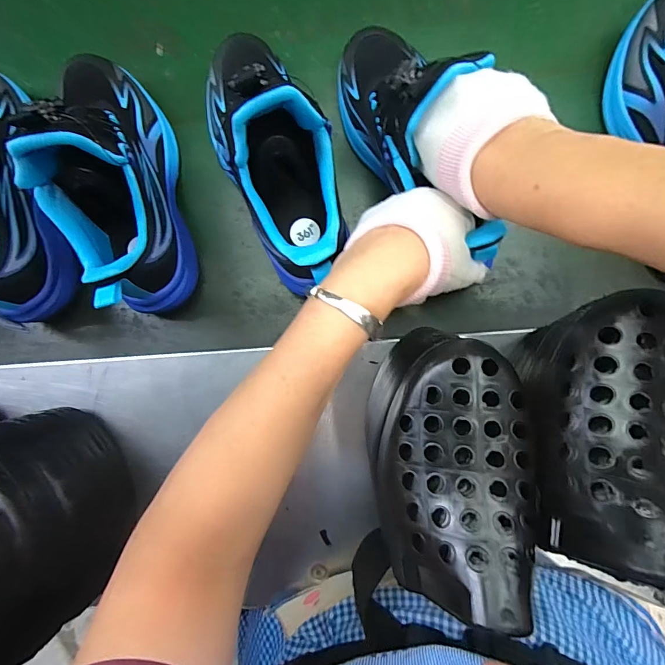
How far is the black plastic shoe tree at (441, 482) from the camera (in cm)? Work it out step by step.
Edge pixels: (460, 336), (460, 621)
Physical span parallel to the image plane ~ 15.7 cm
Apparent span = 621 - 336 = 285 px
Focal length ~ 400 px
Distance from the camera = focal length * physical span / apparent span = 400 * 15.7 / 285 = 22.0 cm
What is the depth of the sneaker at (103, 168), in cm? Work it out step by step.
Edge pixels: (62, 77), (196, 287)
Physical span parallel to the image plane ~ 21.4 cm
Apparent span = sqrt((196 - 62)**2 + (287 - 77)**2) = 249 px
Distance from the camera = focal length * physical span / apparent span = 400 * 21.4 / 249 = 34.4 cm
